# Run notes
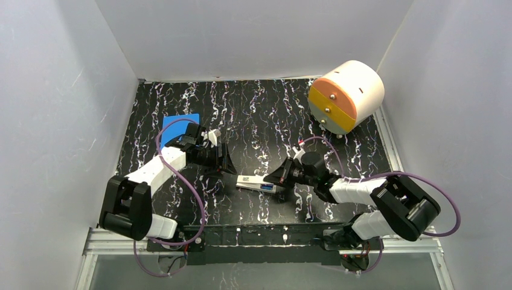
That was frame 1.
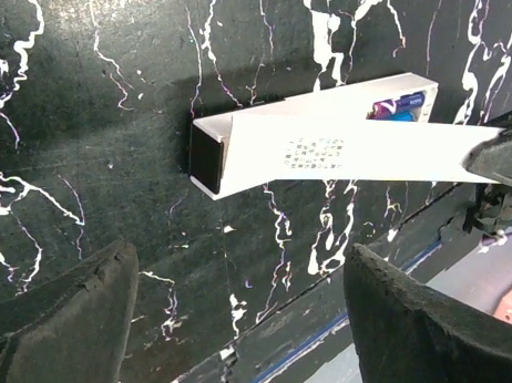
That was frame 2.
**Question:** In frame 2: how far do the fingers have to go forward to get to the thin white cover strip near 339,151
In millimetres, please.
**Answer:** 58 mm

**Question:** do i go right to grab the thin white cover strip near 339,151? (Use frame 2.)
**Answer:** yes

